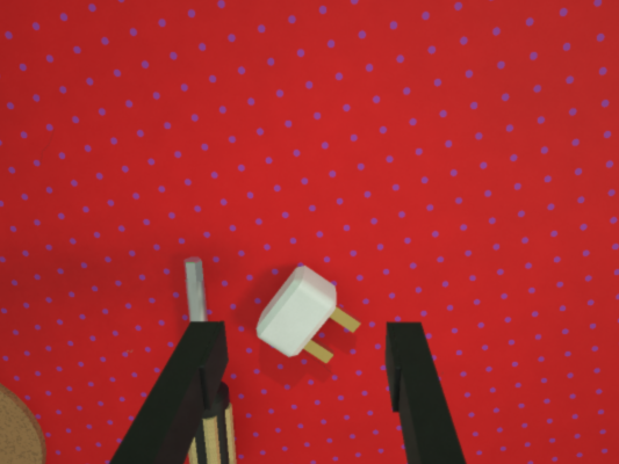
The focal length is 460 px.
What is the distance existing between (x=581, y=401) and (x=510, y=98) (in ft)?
0.543

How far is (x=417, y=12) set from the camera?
0.193 meters

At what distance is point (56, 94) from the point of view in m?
0.214

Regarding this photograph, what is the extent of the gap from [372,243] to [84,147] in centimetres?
14.2

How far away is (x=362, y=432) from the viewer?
0.257 metres

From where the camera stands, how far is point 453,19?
19.2 centimetres

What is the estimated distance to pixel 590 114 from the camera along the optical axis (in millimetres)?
199

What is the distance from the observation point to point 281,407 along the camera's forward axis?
25.6 centimetres

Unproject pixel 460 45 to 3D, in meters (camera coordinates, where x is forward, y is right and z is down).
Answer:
(0.195, 0.063, -0.078)

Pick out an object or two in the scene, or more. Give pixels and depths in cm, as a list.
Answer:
- plug (303, 314): 21.2 cm
- screwdriver (217, 421): 23.5 cm

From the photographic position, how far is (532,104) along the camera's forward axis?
0.200 meters

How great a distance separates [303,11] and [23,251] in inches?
7.09

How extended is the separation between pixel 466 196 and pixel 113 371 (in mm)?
209

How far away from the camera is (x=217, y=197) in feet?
0.730

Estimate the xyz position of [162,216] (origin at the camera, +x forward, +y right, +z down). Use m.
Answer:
(0.227, -0.071, -0.007)
